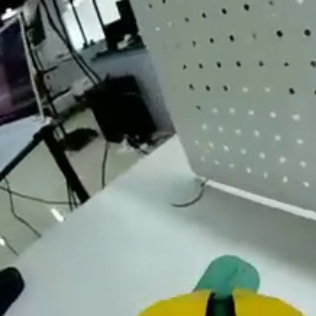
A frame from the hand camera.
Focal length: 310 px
> Could you work out the distance between the hook assembly near <225, 281> and the point at <90, 303>, in cm? Round it. Write numbers in words.
twenty-six centimetres
> Tell me the distance between the camera and the hook assembly near <225, 281>. Use cm. Round it. Write numbers in words.
thirteen centimetres
> Camera-wise, the point at <113, 42> or the point at <155, 64>, which is closer?
the point at <155, 64>
> Which is farther away in this picture, the point at <142, 145> or the point at <87, 0>?
the point at <87, 0>
> What's the z-distance of the point at <293, 103> from the camera, in cm? Round it. Write numbers in words.
twenty-five centimetres
